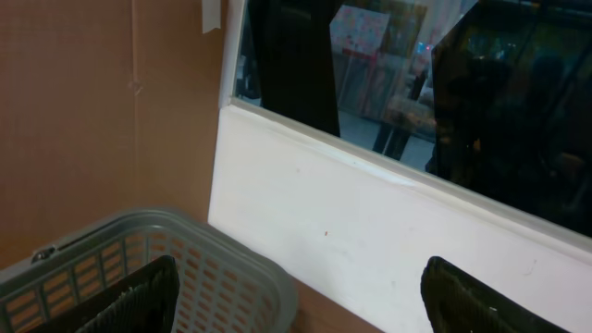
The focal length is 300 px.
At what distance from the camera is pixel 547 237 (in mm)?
492

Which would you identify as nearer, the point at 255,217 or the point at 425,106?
the point at 425,106

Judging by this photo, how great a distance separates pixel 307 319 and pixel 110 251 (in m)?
0.445

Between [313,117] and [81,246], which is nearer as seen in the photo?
[81,246]

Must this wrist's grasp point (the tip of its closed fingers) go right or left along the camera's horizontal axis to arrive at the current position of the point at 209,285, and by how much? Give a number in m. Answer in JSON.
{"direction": "left", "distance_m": 0.138}

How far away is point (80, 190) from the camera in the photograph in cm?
49.9

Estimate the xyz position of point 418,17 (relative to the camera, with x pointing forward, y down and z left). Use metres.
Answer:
(0.512, -0.258, -0.207)

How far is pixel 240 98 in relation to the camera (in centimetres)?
74.8

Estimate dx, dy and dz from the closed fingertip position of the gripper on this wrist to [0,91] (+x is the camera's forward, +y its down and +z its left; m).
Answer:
(0.270, -0.127, 0.364)

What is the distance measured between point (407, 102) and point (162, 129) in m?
0.484

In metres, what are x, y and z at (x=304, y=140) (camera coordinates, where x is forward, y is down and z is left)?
(0.661, -0.059, -0.015)

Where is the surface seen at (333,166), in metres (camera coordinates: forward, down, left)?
(0.644, -0.002, -0.076)

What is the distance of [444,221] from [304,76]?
40.7 cm

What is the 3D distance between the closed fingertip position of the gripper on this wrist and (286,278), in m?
0.333

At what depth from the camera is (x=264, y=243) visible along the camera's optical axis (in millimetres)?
808

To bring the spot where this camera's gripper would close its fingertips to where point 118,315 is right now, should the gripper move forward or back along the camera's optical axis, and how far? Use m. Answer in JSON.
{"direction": "back", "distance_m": 0.029}

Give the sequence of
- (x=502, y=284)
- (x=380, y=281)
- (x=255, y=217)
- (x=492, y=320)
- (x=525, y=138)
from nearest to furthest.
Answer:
(x=492, y=320) → (x=525, y=138) → (x=502, y=284) → (x=380, y=281) → (x=255, y=217)

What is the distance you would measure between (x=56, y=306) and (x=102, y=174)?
22.1 cm

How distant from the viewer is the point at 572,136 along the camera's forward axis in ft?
1.504

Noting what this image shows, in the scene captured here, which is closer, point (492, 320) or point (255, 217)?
point (492, 320)

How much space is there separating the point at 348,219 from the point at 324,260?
13.5 centimetres

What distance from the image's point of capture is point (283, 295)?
38.4 cm

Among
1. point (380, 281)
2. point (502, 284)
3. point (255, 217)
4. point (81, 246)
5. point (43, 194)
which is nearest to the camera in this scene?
point (81, 246)

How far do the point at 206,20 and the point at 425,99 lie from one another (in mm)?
454

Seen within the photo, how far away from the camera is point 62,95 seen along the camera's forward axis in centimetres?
42.4

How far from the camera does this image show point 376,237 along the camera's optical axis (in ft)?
2.095

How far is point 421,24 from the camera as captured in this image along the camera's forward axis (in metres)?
0.514
